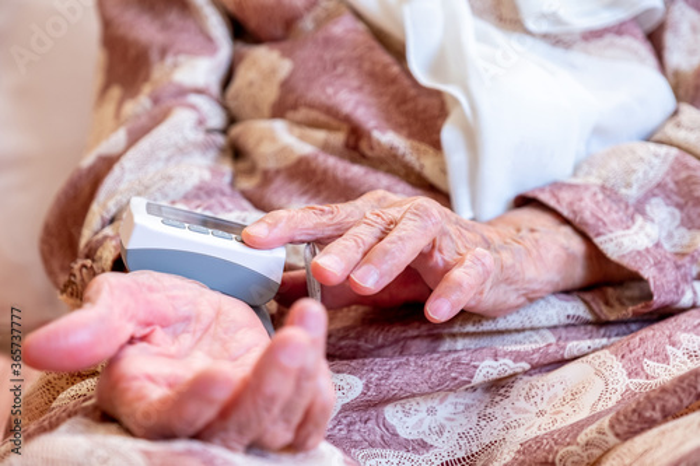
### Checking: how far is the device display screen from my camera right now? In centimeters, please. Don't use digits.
Forty-three centimetres.

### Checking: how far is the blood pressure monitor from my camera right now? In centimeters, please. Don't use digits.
Forty-one centimetres.

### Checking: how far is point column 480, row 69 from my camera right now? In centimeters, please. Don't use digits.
Fifty-two centimetres.

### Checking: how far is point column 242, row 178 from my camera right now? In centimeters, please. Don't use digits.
Fifty-five centimetres.

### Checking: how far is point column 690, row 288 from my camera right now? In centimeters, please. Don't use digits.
Forty-eight centimetres.

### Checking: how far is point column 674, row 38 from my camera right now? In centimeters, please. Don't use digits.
Fifty-eight centimetres.

